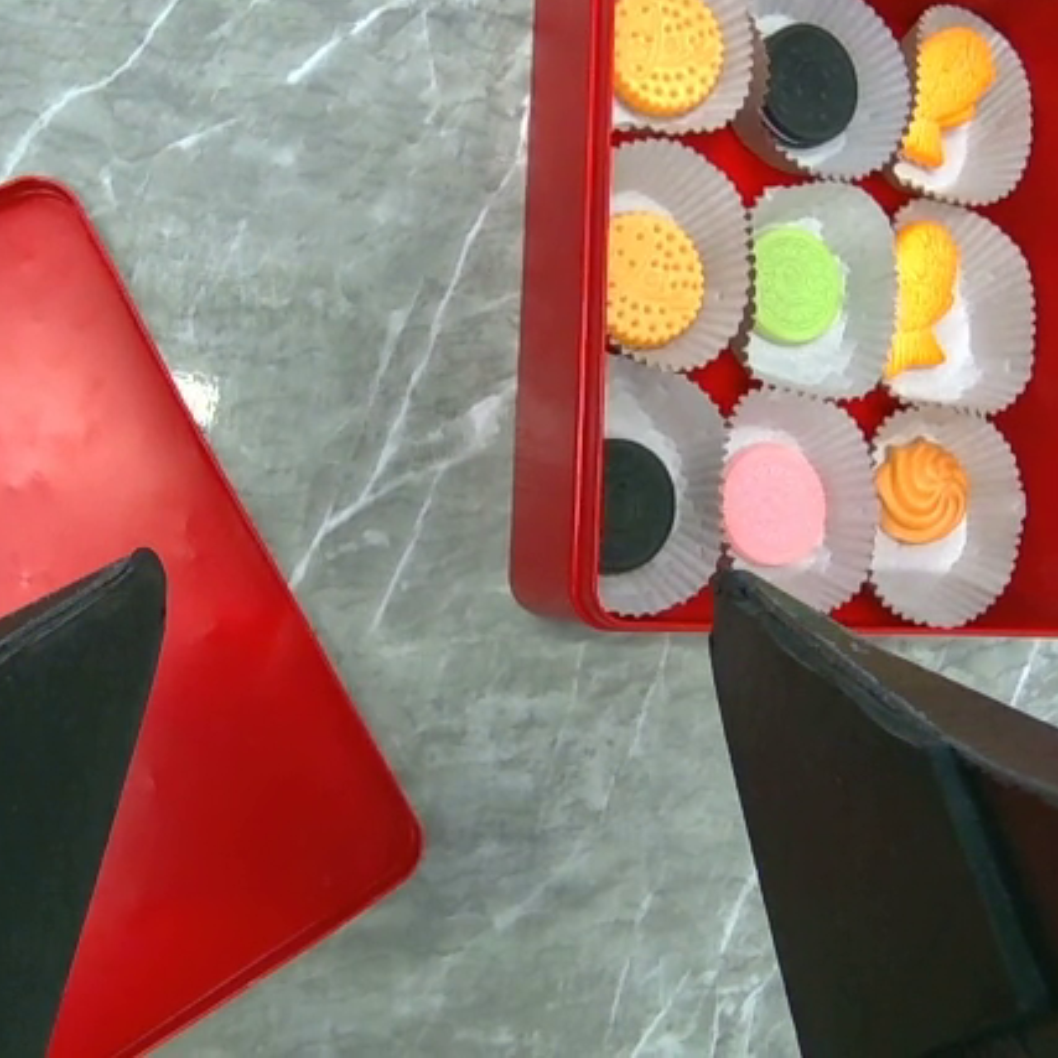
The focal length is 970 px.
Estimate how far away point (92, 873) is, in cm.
12.5
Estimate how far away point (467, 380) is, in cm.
33.6
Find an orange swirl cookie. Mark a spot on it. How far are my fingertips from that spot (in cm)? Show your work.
Where the fingertips would meet: at (433, 585), depth ≈ 14.9 cm
Orange swirl cookie: at (925, 486), depth ≈ 37.3 cm
Ahead = object depth - fingertip depth = 37.3 - 14.9 = 22.4 cm
Right of the fingertips ≈ 18.1 cm
Down from the fingertips ≈ -1.1 cm
Straight-line distance = √(ahead² + right² + down²) = √(22.4² + 18.1² + (-1.1)²) = 28.8 cm
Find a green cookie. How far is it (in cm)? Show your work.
Location: (799, 266)
Edge pixels: (797, 228), (801, 342)
Span in the image = √((801 - 797)² + (342 - 228)²) = 114 px
Physical span ≈ 4.3 cm
Depth = focal length × physical span / span in the image = 970 × 4.3 / 114 = 36.6 cm
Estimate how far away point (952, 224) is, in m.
0.380
